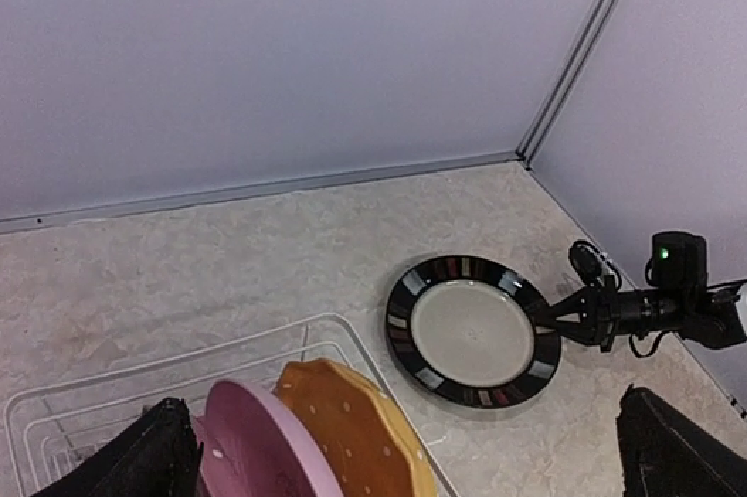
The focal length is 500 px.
(1) Does the right side of the frame lie nearer to the dish rack at (58, 425) than the left side does?
Solution: no
(2) If the image were mirrored left to right before planning, on which side, left or right, would the dish rack at (58, 425) appear?
Solution: right
